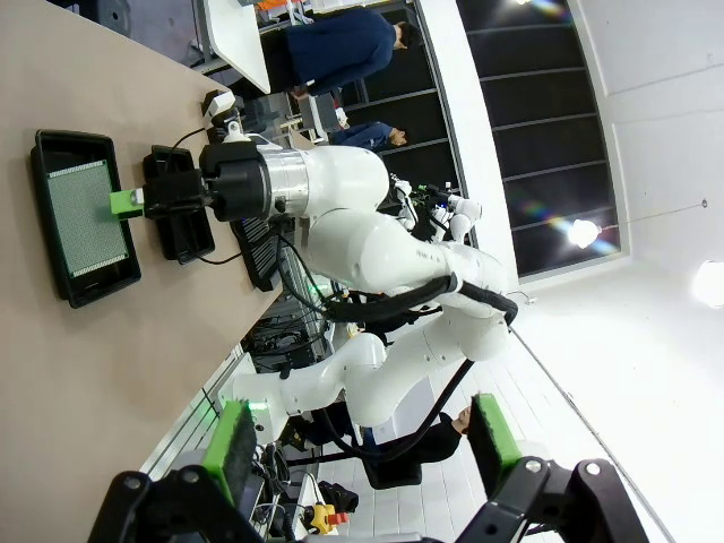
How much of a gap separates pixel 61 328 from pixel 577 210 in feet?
18.536

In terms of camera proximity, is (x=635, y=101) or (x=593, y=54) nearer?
(x=635, y=101)

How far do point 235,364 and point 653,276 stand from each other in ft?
16.330

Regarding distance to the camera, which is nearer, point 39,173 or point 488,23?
point 39,173

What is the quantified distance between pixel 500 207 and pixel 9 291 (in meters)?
5.187

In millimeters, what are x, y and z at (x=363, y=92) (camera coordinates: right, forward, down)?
(23, 4799, -2334)

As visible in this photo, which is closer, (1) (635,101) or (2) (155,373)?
(2) (155,373)

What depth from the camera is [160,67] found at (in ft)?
2.068

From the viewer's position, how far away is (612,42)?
144.41 inches

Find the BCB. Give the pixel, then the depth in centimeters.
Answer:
(86, 222), 38.9 centimeters

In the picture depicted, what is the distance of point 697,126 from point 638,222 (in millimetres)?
1707

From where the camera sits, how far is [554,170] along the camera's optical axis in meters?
4.790

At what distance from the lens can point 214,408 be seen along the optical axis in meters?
0.874

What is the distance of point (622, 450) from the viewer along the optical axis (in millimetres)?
2291

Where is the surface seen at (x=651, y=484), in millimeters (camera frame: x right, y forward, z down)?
(1864, 1912, 1336)

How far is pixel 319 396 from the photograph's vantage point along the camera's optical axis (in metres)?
0.972

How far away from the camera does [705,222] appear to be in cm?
311.1

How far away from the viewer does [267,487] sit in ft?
3.171
